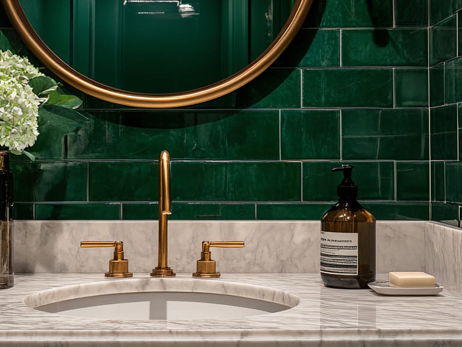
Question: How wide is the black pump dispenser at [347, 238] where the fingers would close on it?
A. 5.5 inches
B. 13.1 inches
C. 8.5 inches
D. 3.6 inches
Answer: D. 3.6 inches

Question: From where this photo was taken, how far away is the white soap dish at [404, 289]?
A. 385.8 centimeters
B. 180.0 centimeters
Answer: B. 180.0 centimeters

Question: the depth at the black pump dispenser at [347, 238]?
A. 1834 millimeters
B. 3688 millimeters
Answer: A. 1834 millimeters

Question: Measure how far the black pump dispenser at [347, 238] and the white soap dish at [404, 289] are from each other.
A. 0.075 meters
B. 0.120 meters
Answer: B. 0.120 meters

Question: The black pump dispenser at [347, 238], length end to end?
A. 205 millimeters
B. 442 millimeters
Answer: A. 205 millimeters

